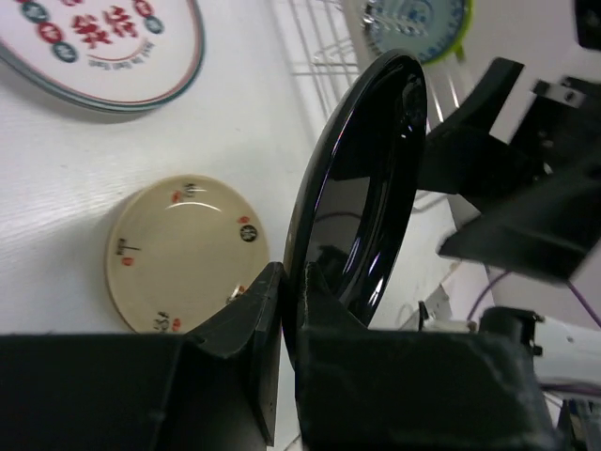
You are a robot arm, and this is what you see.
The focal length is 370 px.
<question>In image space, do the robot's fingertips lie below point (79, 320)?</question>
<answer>no</answer>
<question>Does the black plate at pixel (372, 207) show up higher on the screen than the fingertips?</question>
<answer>yes</answer>
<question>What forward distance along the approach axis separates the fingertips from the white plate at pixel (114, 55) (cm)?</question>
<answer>20.4</answer>
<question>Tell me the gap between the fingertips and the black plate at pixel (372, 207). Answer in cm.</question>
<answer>8.1</answer>
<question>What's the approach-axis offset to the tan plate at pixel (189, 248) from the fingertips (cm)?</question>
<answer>10.8</answer>
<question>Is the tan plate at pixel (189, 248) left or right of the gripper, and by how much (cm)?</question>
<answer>left: 9.3</answer>
